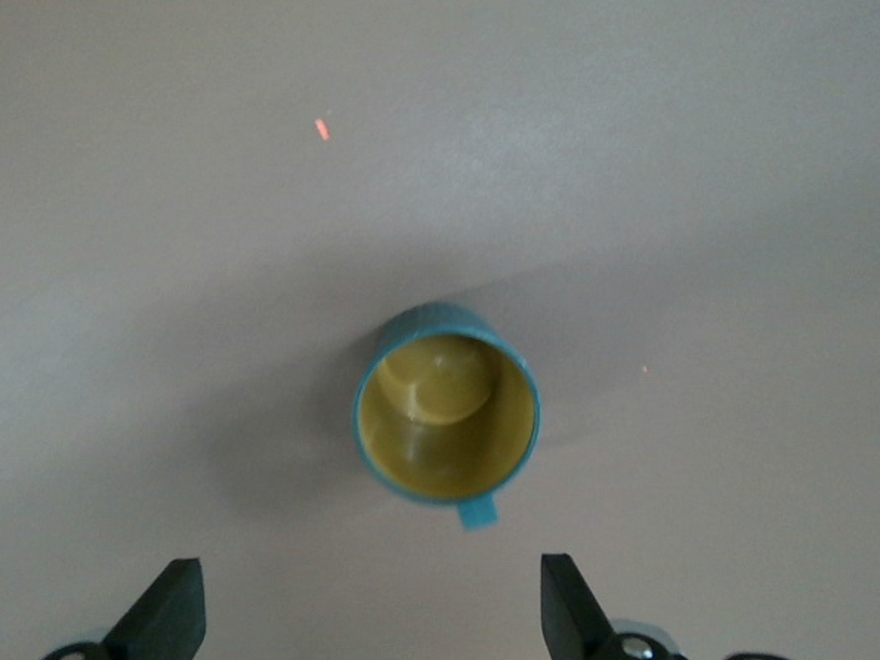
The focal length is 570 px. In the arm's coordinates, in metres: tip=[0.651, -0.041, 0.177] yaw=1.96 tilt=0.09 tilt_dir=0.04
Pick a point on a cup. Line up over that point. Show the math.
Cup: at (447, 406)
Where the gripper would land: (398, 399)
Gap right in the picture ≈ 0.029 m
Gap up in the picture ≈ -0.005 m
Picture right, in the arm's axes = (cos(yaw), sin(yaw)) = (cos(1.96), sin(1.96)) = (-0.379, 0.925)
Picture up, in the arm's axes = (-sin(yaw), cos(yaw)) = (-0.925, -0.379)
Move = gap right · picture right + gap up · picture up = 0.029 · (-0.379, 0.925) + (-0.005) · (-0.925, -0.379) = (-0.006, 0.029) m
New position = tip + move = (0.651, -0.041) + (-0.006, 0.029) = (0.645, -0.012) m
Distance to move = √((-0.006)² + 0.029²) = 0.030 m
Lined up already (within 0.02 m)? 0.030 ≥ 0.02, so no
